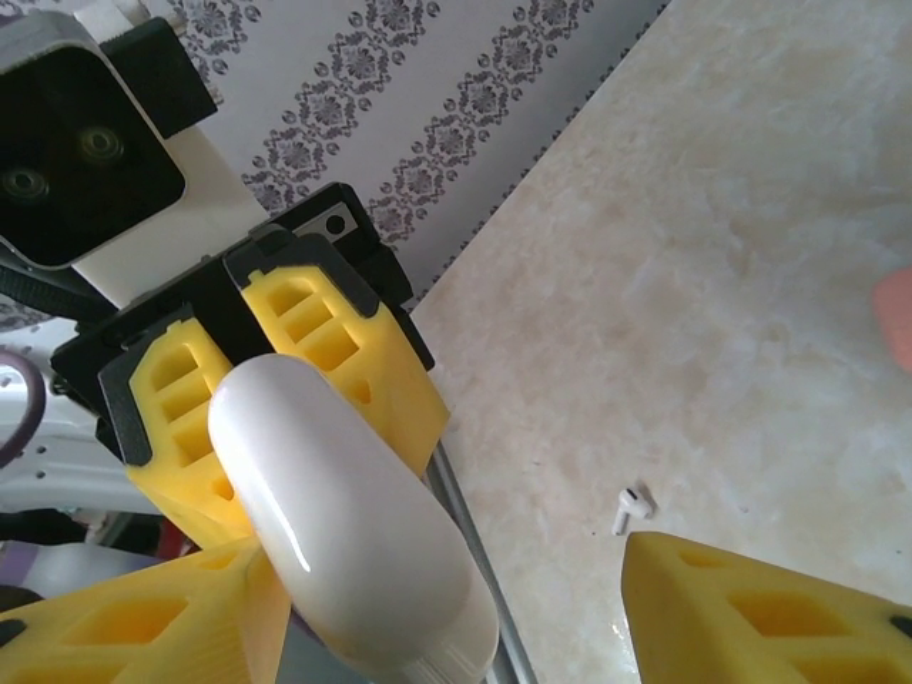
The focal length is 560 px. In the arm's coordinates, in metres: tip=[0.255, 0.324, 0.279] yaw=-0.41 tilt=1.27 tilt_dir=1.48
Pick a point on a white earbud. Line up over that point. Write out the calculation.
White earbud: pixel (634, 505)
Spot straight below the gripper: (460, 559)
Gap right in the picture ~ -0.092 m (measured parallel to the ground, though from here the point appears right of the landing spot)
Gap up in the picture ~ 0.117 m
Picture right, in the arm's axes = (cos(yaw), sin(yaw)) = (cos(-0.41), sin(-0.41)) = (0.917, -0.399)
Picture up, in the arm's axes = (-sin(yaw), cos(yaw)) = (0.399, 0.917)
Move = gap right * picture right + gap up * picture up = -0.092 * (0.917, -0.399) + 0.117 * (0.399, 0.917) = (-0.038, 0.144) m
Goal = tip + move = (0.255, 0.324) + (-0.038, 0.144) = (0.217, 0.468) m
Length of the move = sqrt((-0.038)**2 + 0.144**2) = 0.149 m
Lined up before moving (within 0.02 m)? 0.149 >= 0.02, so no
